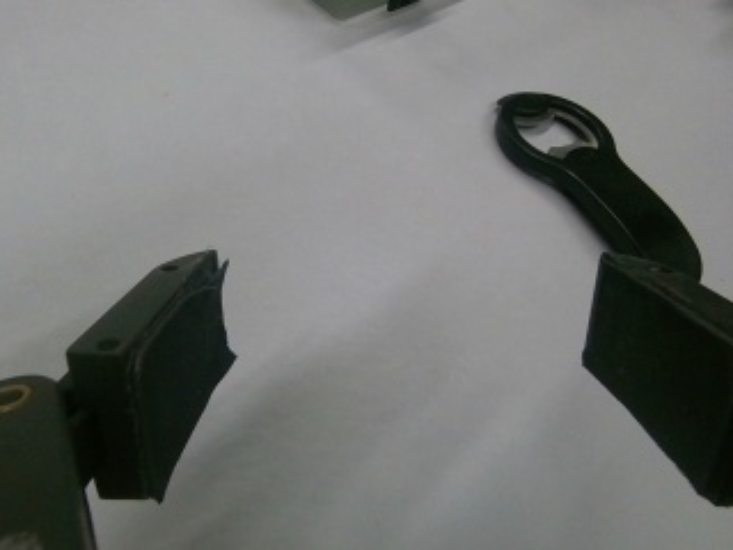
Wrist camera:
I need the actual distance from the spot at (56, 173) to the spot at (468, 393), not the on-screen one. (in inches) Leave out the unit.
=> 5.6
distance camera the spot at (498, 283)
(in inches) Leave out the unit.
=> 6.4
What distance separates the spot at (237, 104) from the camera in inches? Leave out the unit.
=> 7.1
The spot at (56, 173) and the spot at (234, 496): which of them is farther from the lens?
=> spot at (56, 173)
